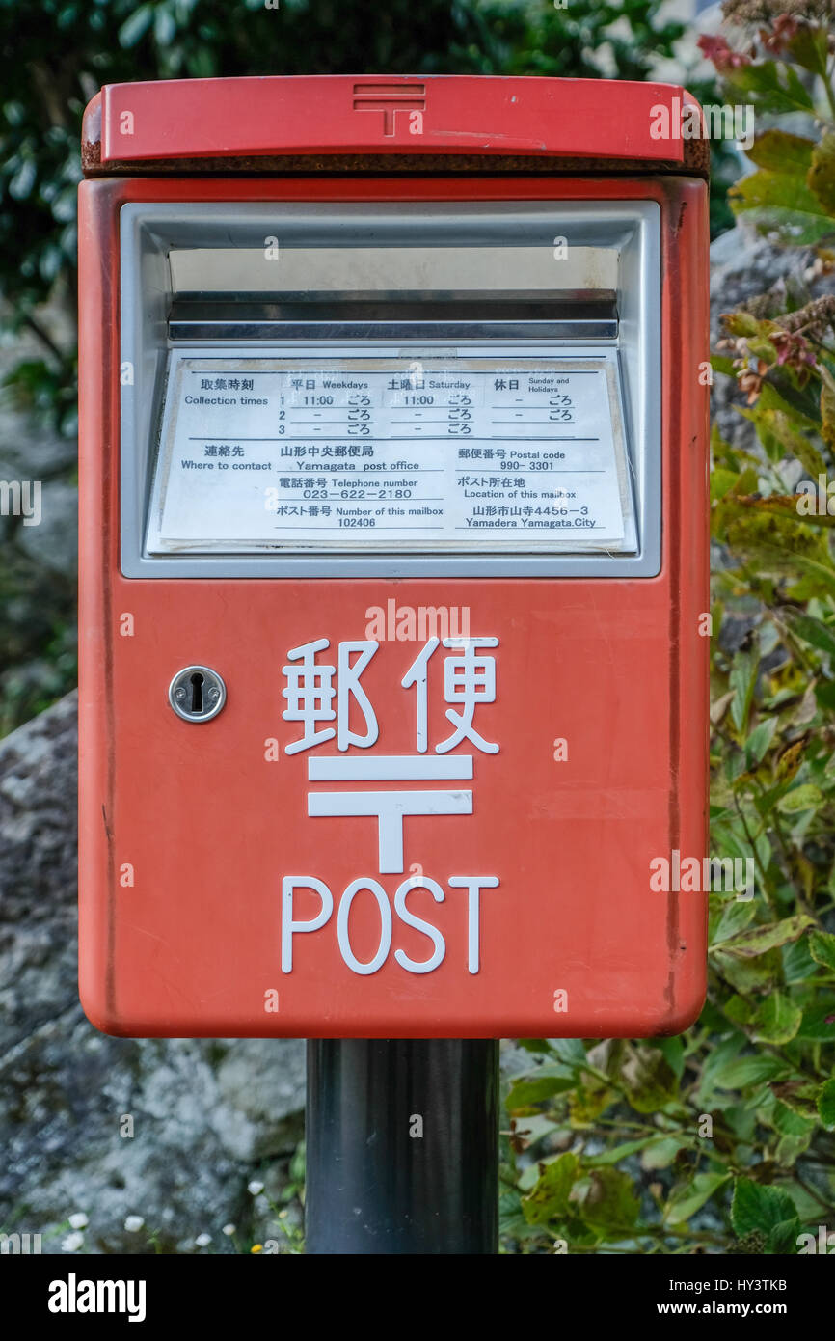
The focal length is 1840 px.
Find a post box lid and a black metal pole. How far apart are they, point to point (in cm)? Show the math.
Post box lid: pixel (392, 123), depth ≈ 100.5 cm
Black metal pole: pixel (401, 1145), depth ≈ 111.0 cm
Difference across the image ≈ 58.6 cm
Depth difference = 111.0 - 100.5 = 10.5 cm
Straight-line distance = √(difference across the image² + depth difference²) = √(58.6² + 10.5²) = 59.5 cm
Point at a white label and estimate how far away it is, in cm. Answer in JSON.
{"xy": [392, 457], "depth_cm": 104.4}
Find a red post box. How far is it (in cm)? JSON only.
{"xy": [389, 560], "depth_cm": 102.5}
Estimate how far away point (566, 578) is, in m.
1.028
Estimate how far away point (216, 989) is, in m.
1.026
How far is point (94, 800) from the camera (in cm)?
103.6
